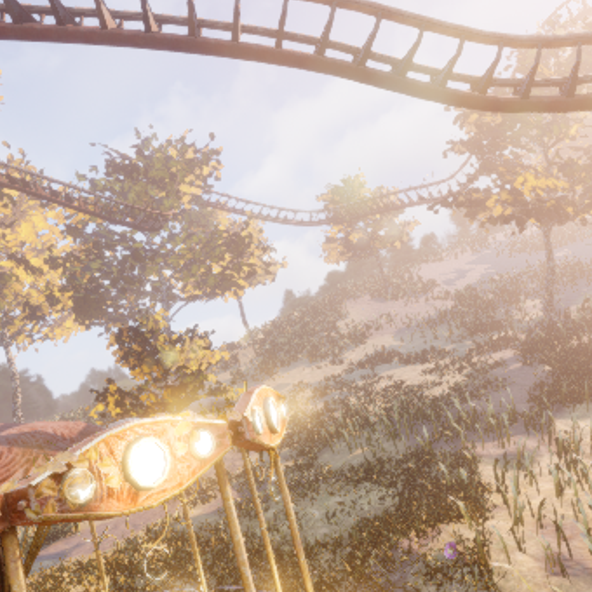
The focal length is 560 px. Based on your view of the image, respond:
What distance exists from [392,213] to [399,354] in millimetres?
20833

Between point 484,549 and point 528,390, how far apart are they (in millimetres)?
13160

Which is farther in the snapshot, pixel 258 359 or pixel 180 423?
pixel 258 359

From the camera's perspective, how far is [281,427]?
253 inches

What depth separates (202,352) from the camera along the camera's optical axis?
867 inches

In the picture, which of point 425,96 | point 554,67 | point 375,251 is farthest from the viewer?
point 375,251

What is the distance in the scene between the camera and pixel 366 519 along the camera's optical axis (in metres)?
16.0

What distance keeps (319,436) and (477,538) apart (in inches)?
568

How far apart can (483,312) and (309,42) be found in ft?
99.0

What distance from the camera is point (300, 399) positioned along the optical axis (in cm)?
3269

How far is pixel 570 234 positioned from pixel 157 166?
41.5m

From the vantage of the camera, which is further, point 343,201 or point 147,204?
point 343,201

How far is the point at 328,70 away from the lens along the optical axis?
12.0 meters

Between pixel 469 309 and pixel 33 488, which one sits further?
pixel 469 309

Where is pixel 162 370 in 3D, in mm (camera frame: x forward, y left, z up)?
(20650, 5030, -2790)

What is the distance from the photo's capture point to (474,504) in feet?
45.6

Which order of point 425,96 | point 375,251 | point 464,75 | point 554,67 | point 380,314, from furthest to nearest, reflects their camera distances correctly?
point 375,251, point 380,314, point 554,67, point 464,75, point 425,96

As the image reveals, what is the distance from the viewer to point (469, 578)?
37.9 ft

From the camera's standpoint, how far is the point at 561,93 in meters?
12.7

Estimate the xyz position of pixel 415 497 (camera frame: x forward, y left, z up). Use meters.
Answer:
(16.47, -3.46, -5.90)

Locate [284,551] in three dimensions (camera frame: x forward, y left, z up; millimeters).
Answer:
(14439, 318, -6647)

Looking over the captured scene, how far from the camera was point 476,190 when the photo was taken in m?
30.7

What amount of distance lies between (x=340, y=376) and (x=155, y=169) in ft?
62.1
